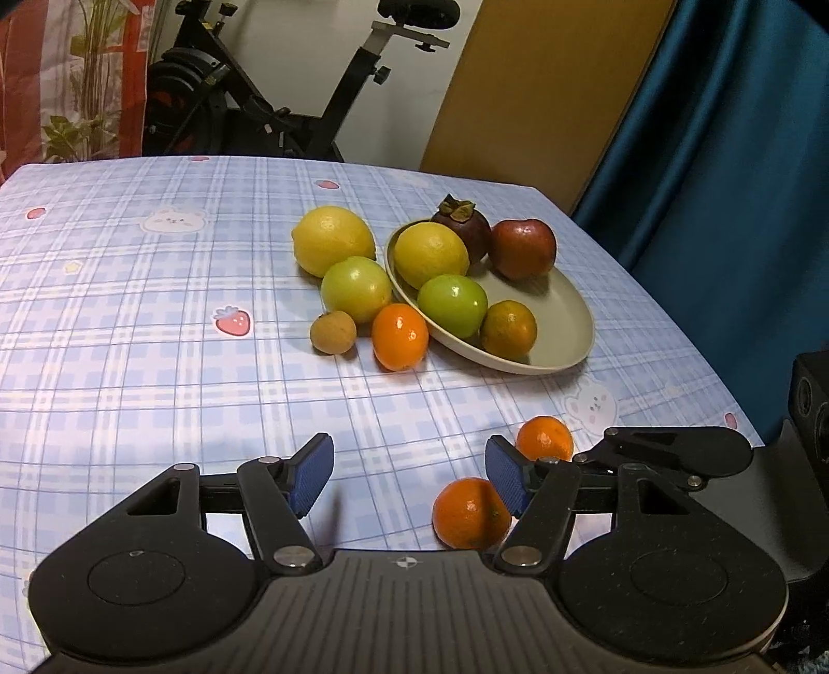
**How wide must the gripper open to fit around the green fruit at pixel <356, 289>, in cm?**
4.7

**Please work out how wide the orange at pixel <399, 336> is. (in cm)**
3.6

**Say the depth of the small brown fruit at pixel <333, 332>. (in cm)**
23.3

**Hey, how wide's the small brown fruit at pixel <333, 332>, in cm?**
2.9

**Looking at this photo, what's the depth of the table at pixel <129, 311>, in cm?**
21.7

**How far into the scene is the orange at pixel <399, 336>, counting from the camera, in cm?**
23.6

